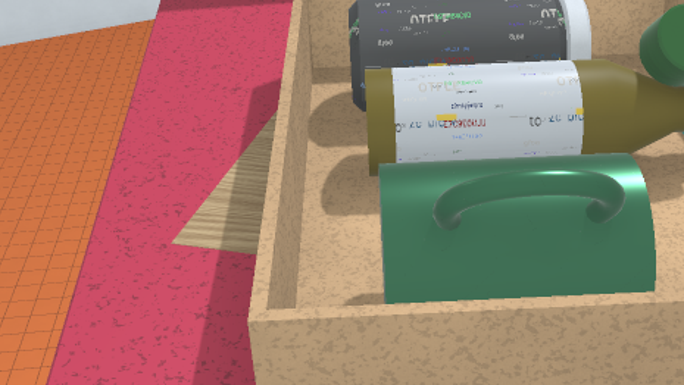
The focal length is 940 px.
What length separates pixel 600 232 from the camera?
36.0 cm

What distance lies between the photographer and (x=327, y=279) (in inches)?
17.78

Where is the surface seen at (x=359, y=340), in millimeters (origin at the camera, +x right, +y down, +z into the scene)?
(6, 50, 317)

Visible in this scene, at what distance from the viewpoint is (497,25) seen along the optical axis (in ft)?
1.829

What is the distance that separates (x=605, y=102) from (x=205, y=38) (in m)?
0.357

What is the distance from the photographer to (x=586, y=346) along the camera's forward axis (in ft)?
1.046

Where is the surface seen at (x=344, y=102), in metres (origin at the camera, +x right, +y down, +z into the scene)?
(0.002, -0.060, 0.619)

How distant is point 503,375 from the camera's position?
1.068 feet

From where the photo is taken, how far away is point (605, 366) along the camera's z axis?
1.062ft

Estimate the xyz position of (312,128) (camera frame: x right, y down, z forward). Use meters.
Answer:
(-0.018, -0.040, 0.589)

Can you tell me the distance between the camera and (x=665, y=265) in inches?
17.56

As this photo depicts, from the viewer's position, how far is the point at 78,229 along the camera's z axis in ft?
7.372

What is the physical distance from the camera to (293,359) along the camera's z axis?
32.2 centimetres
